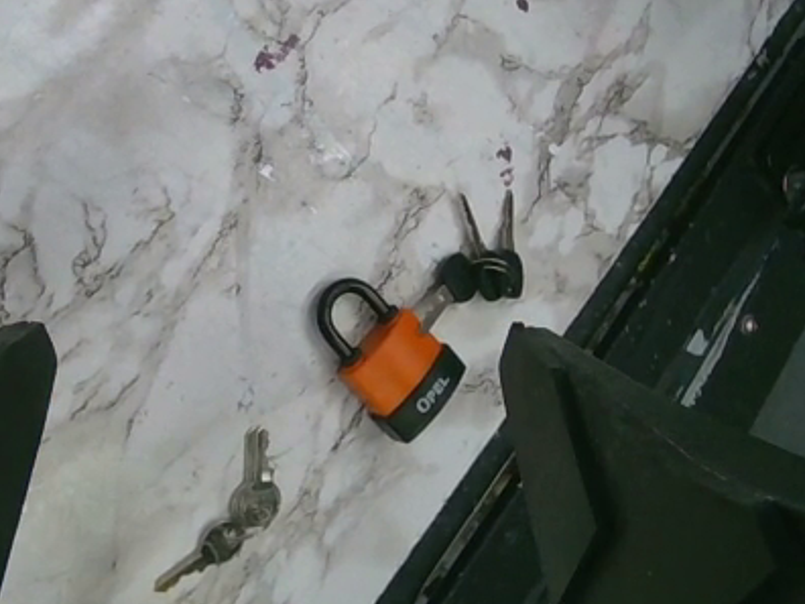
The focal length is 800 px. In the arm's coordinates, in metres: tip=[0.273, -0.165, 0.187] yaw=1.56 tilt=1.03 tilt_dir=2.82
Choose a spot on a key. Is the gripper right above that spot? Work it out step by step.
Key: pixel (257, 499)
Going straight down, the gripper lands at: (87, 327)
Offset right in the picture ~ 0.072 m
Offset up in the picture ~ -0.072 m
Picture right, in the arm's axes = (cos(yaw), sin(yaw)) = (cos(1.56), sin(1.56)) = (0.011, 1.000)
Picture up, in the arm's axes = (-sin(yaw), cos(yaw)) = (-1.000, 0.011)
Move = offset right * picture right + offset up * picture up = 0.072 * (0.011, 1.000) + (-0.072) * (-1.000, 0.011) = (0.073, 0.071) m
Goal = tip + move = (0.273, -0.165) + (0.073, 0.071) = (0.346, -0.094) m
Length of the move = sqrt(0.073**2 + 0.071**2) = 0.102 m
Lined up (within 0.02 m)? 0.102 >= 0.02, so no
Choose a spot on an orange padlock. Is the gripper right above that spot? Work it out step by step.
Orange padlock: pixel (401, 373)
Going straight down, the gripper lands at: (87, 327)
Offset right in the picture ~ 0.129 m
Offset up in the picture ~ -0.021 m
Picture right, in the arm's axes = (cos(yaw), sin(yaw)) = (cos(1.56), sin(1.56)) = (0.011, 1.000)
Picture up, in the arm's axes = (-sin(yaw), cos(yaw)) = (-1.000, 0.011)
Move = offset right * picture right + offset up * picture up = 0.129 * (0.011, 1.000) + (-0.021) * (-1.000, 0.011) = (0.022, 0.129) m
Goal = tip + move = (0.273, -0.165) + (0.022, 0.129) = (0.295, -0.036) m
Length of the move = sqrt(0.022**2 + 0.129**2) = 0.131 m
Lined up (within 0.02 m)? 0.131 >= 0.02, so no
